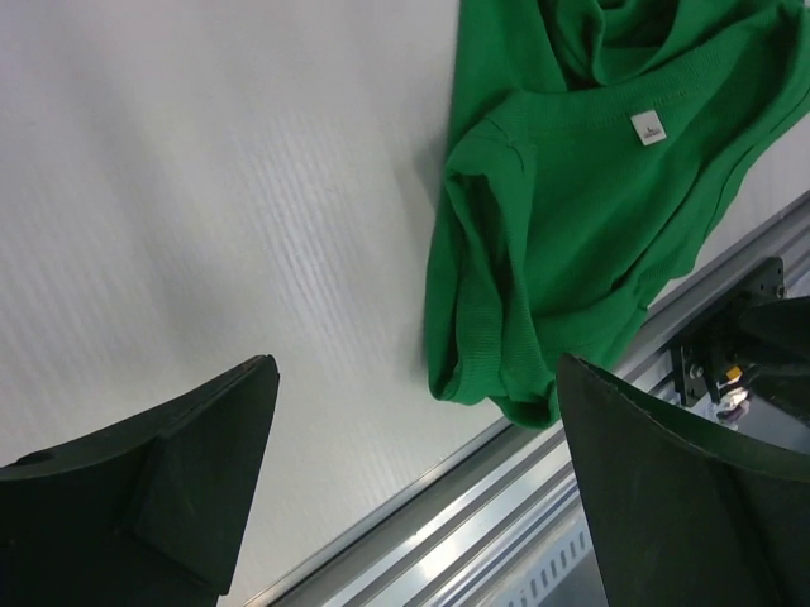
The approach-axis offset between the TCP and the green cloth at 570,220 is 0.12 m.
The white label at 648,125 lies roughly 0.19 m from the fingertips.
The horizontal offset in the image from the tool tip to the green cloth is 0.08 m to the right.
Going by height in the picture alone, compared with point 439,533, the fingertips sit higher.
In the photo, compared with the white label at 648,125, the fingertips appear lower.
